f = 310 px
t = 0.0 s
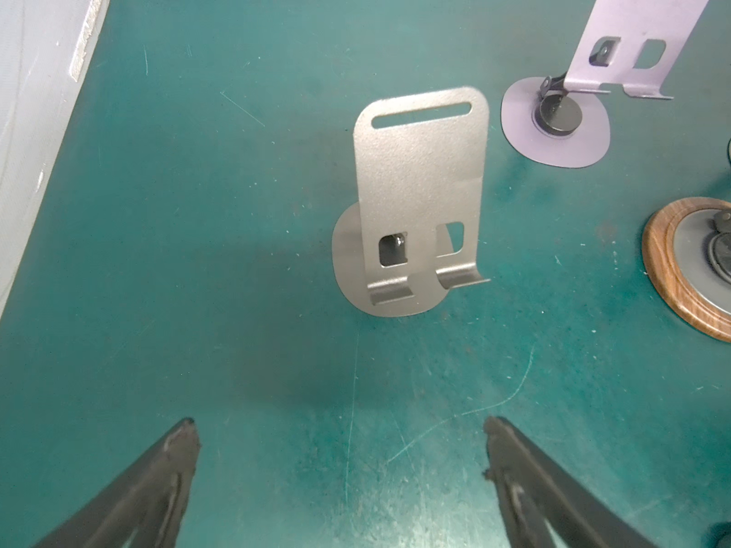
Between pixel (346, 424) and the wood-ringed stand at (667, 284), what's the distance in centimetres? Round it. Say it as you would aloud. twenty-two centimetres
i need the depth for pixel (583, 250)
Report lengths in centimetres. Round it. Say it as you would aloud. twenty-two centimetres
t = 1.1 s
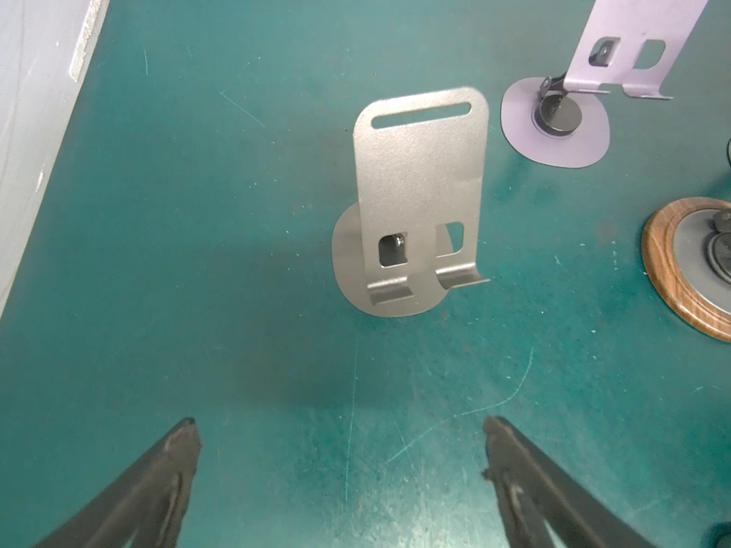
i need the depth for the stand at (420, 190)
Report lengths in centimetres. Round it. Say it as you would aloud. fourteen centimetres
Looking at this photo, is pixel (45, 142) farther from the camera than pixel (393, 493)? yes
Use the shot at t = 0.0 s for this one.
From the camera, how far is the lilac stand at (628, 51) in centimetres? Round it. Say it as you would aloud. nineteen centimetres
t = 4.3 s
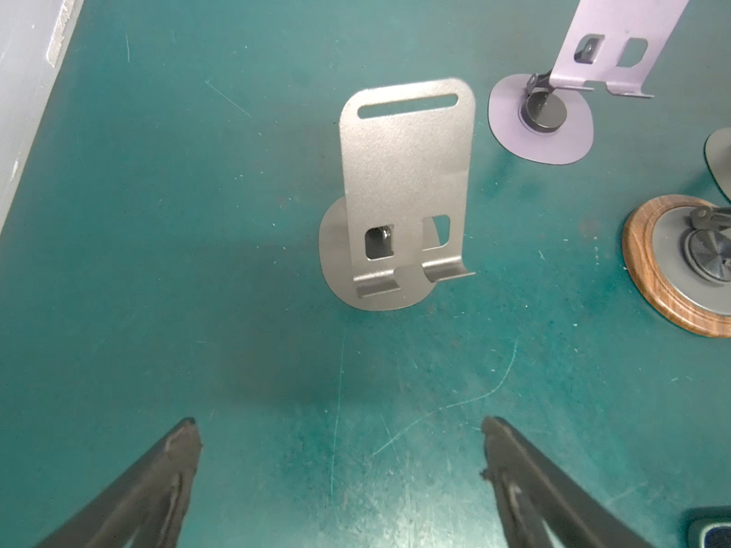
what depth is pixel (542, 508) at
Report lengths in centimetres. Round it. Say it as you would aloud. eight centimetres
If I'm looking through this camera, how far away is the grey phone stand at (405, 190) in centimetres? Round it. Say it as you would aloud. fourteen centimetres
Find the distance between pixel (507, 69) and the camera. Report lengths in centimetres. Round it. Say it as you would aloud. twenty-seven centimetres
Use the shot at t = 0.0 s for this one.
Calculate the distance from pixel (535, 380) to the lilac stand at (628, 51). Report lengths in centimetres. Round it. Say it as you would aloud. nineteen centimetres
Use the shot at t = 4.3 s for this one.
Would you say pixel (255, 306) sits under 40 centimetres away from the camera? yes
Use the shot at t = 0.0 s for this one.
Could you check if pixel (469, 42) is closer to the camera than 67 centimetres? yes
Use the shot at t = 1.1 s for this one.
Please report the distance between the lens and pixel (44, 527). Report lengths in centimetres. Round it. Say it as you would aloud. fifteen centimetres
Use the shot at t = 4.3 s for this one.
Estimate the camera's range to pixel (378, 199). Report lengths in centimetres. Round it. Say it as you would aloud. fourteen centimetres
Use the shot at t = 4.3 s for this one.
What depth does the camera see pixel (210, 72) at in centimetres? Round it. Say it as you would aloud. twenty-four centimetres
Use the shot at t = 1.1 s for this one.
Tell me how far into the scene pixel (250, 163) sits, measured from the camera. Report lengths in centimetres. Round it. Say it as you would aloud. twenty-three centimetres
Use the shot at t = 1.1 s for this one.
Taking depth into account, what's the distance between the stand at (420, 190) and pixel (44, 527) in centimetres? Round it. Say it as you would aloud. twenty-six centimetres
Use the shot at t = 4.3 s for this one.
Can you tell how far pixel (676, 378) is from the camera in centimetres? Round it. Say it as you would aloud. twenty-one centimetres
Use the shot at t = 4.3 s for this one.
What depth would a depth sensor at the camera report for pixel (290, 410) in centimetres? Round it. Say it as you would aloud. eighteen centimetres
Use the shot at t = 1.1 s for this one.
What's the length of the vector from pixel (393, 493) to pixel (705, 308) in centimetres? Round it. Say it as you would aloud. twenty-two centimetres
